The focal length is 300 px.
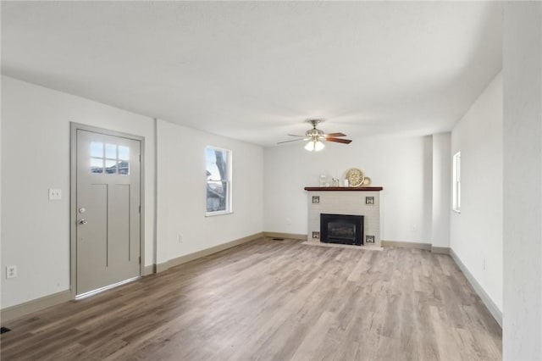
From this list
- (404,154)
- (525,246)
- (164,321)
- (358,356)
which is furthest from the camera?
(404,154)

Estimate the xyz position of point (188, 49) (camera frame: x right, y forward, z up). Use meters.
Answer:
(-0.65, 2.34, 1.02)

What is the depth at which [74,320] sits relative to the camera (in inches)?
115

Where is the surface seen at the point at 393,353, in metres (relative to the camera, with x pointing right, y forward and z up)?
(0.94, 2.31, -1.34)

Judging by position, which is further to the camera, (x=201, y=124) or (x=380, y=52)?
(x=201, y=124)

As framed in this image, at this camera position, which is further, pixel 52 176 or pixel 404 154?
pixel 404 154

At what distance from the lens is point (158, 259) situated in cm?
462

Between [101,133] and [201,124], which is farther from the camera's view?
[201,124]

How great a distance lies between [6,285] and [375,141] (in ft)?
21.2

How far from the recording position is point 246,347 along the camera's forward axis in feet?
7.95

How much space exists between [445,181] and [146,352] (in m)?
5.69

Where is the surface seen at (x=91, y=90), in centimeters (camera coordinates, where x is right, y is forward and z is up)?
(-197, 331, 99)

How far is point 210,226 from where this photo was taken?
585 cm

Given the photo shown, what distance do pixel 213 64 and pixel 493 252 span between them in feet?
10.7

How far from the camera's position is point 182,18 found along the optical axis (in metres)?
1.92

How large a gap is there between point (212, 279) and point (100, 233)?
1.57 m

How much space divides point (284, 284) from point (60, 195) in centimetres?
289

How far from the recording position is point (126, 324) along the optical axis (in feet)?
9.23

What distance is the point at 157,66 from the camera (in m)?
2.67

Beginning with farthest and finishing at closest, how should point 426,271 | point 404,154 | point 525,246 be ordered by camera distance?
point 404,154, point 426,271, point 525,246

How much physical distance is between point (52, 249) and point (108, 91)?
1.85 m

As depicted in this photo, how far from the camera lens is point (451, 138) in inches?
220

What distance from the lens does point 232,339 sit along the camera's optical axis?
2547 mm
